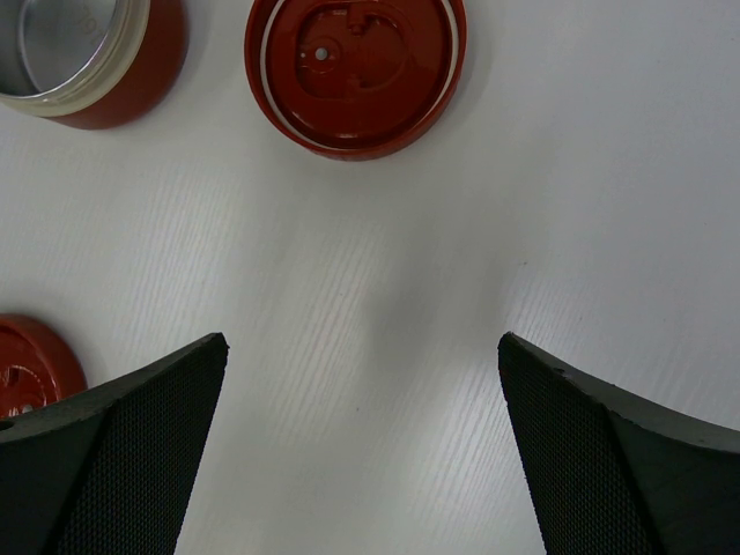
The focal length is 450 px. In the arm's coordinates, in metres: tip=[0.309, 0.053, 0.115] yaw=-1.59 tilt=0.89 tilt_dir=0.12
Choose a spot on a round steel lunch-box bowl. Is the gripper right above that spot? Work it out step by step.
Round steel lunch-box bowl: at (106, 43)
Where the gripper would land: (391, 319)
Gap right in the image: about -0.137 m
Gap up in the image: about 0.136 m
Image right, in the arm's axes = (cos(yaw), sin(yaw)) = (cos(-1.59), sin(-1.59)) = (-0.019, -1.000)
Image up, in the arm's axes = (-sin(yaw), cos(yaw)) = (1.000, -0.019)
Move = gap right * image right + gap up * image up = -0.137 * (-0.019, -1.000) + 0.136 * (1.000, -0.019) = (0.139, 0.134) m
Goal = tip + move = (0.309, 0.053) + (0.139, 0.134) = (0.448, 0.187) m
Distance to move = sqrt(0.139^2 + 0.134^2) = 0.193 m
Lined up (within 0.02 m)? 0.193 >= 0.02, so no
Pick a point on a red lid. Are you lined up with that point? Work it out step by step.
Red lid: at (353, 78)
Where the gripper would land: (391, 319)
Gap right in the image: about -0.021 m
Gap up in the image: about 0.131 m
Image right, in the arm's axes = (cos(yaw), sin(yaw)) = (cos(-1.59), sin(-1.59)) = (-0.019, -1.000)
Image up, in the arm's axes = (-sin(yaw), cos(yaw)) = (1.000, -0.019)
Move = gap right * image right + gap up * image up = -0.021 * (-0.019, -1.000) + 0.131 * (1.000, -0.019) = (0.131, 0.019) m
Goal = tip + move = (0.309, 0.053) + (0.131, 0.019) = (0.440, 0.072) m
Distance to move = sqrt(0.131^2 + 0.019^2) = 0.132 m
Lined up (within 0.02 m)? 0.132 >= 0.02, so no
